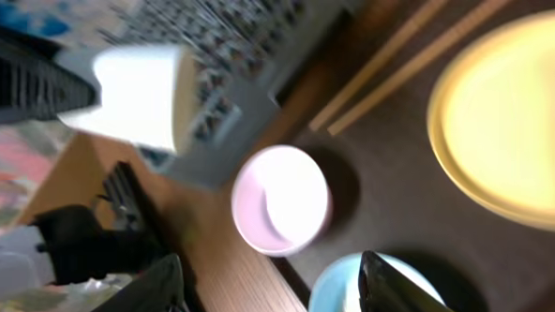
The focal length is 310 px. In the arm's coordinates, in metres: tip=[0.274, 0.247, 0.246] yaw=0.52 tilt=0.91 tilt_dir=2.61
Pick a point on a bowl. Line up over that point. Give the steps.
Bowl: pixel (280, 193)
Spot straight below the gripper: (402, 272)
Offset right in the image ≈ -0.130 m
Offset up in the image ≈ 0.094 m
Image right, in the arm's axes = (cos(yaw), sin(yaw)) = (cos(0.52), sin(0.52)) = (0.868, 0.497)
Image up, in the arm's axes = (-sin(yaw), cos(yaw)) = (-0.497, 0.868)
Move = offset right · image right + offset up · image up = -0.130 · (0.868, 0.497) + 0.094 · (-0.497, 0.868) = (-0.160, 0.017) m
New position = tip + move = (0.274, 0.247) + (-0.160, 0.017) = (0.114, 0.264) m
Distance to move = √((-0.160)² + 0.017²) = 0.161 m
Already lined up (within 0.02 m)? 0.161 ≥ 0.02, so no
